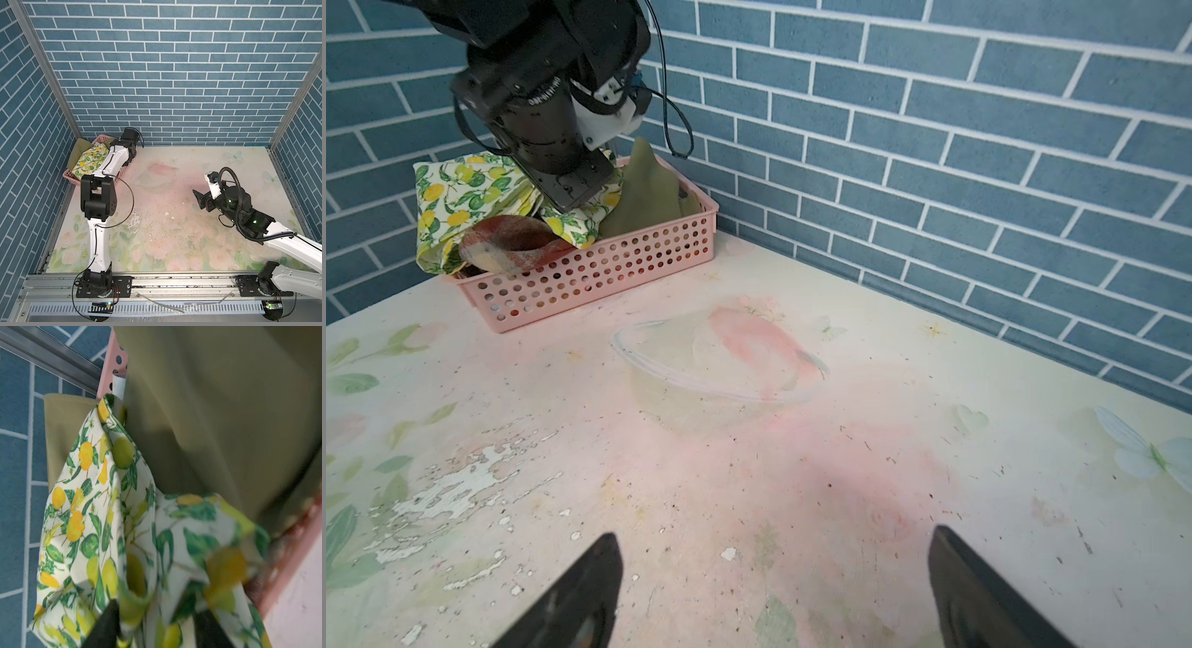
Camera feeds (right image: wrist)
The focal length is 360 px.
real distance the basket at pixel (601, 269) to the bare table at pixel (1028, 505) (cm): 53.9
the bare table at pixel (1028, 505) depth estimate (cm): 33.0
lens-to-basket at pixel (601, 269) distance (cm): 49.4
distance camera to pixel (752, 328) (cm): 48.9
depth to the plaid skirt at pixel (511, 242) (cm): 40.3
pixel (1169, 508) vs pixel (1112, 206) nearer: pixel (1169, 508)
